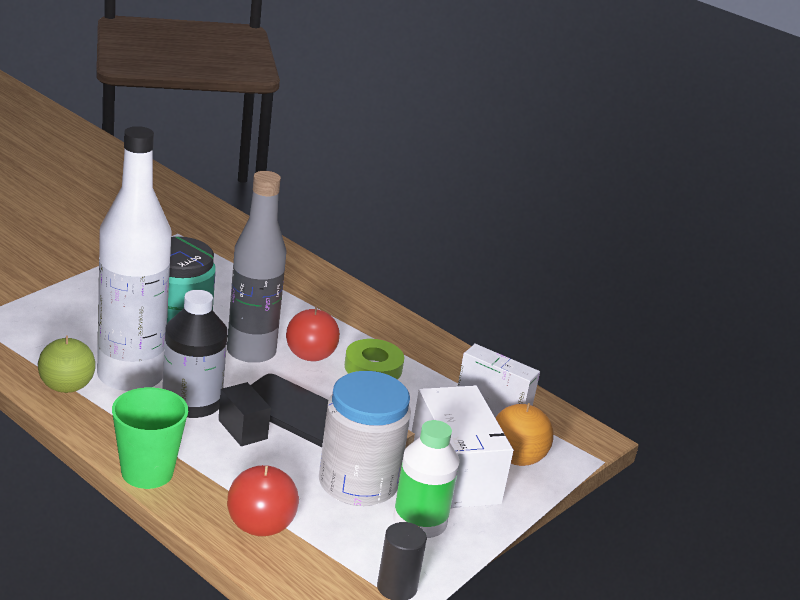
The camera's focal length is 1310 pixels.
Question: From the camera's point of view, which is nearer: the jar located at column 364, row 438 or the point at column 604, row 285?
Answer: the jar located at column 364, row 438

Question: Estimate the distance between the camera and the cylinder located at column 401, row 561.
Answer: about 1.22m

Question: Tell me which of the point at column 366, row 596 and the point at column 669, row 261 sits nearer to the lens.
Answer: the point at column 366, row 596

Question: How long would a straight line from the point at column 333, row 371 to the point at column 155, row 417 be?
Answer: about 0.27m

Question: Need depth of the bottle located at column 196, row 354 from the camera.
Answer: about 1.41m

Question: the point at column 275, row 410 further than 0.7m from cam
Write 1 for yes and 0 for no.
Answer: 1

